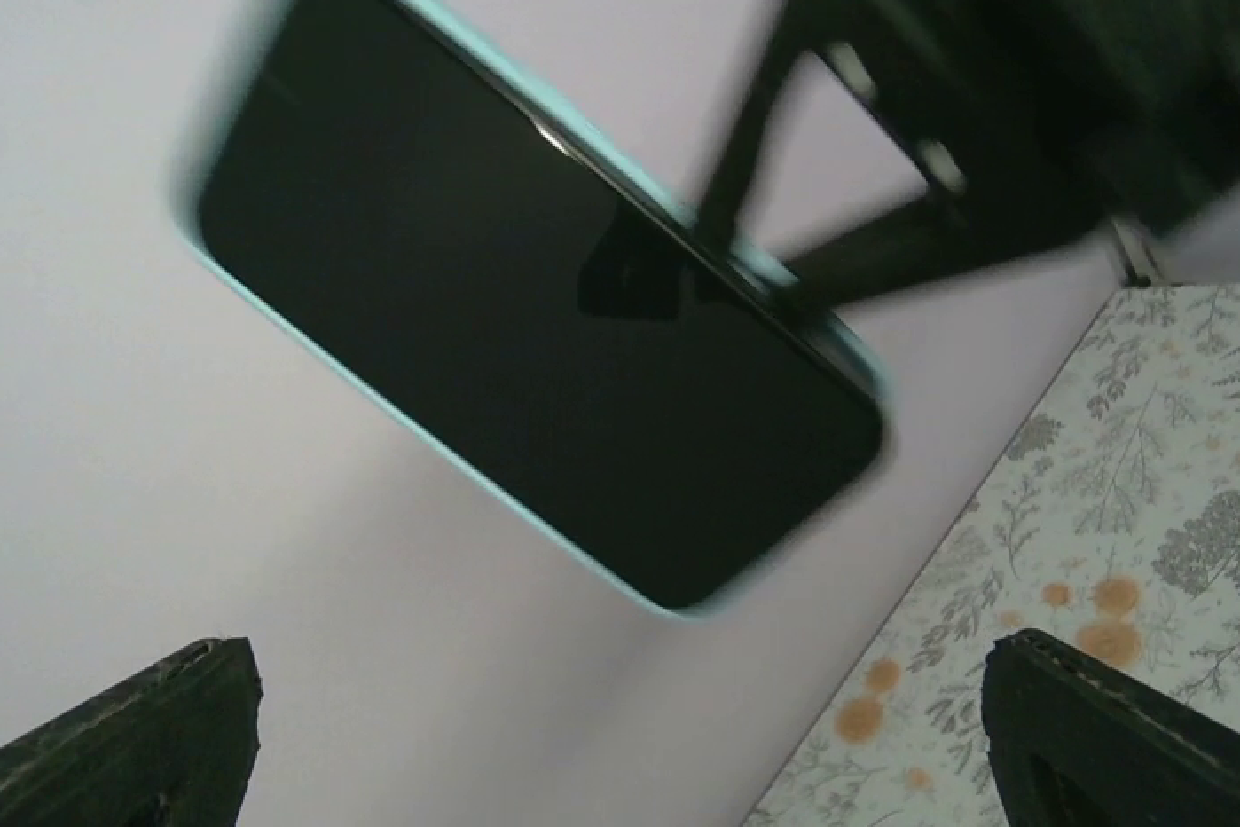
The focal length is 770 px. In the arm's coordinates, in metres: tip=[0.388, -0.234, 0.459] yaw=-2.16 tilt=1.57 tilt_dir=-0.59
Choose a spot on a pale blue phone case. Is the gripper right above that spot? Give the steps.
Pale blue phone case: pixel (763, 268)
Spot straight below the gripper: below the image
Error right in the image ≈ 0.042 m
Error up in the image ≈ 0.080 m
Image right, in the arm's axes = (cos(yaw), sin(yaw)) = (cos(-2.16), sin(-2.16)) = (-0.556, -0.831)
Image up, in the arm's axes = (-sin(yaw), cos(yaw)) = (0.831, -0.556)
Move = error right × image right + error up × image up = 0.042 × (-0.556, -0.831) + 0.080 × (0.831, -0.556) = (0.043, -0.079) m
Goal = tip + move = (0.388, -0.234) + (0.043, -0.079) = (0.431, -0.313) m
Distance to move = √(0.043² + (-0.079)²) = 0.090 m
Lined up (within 0.02 m)? 0.090 ≥ 0.02, so no
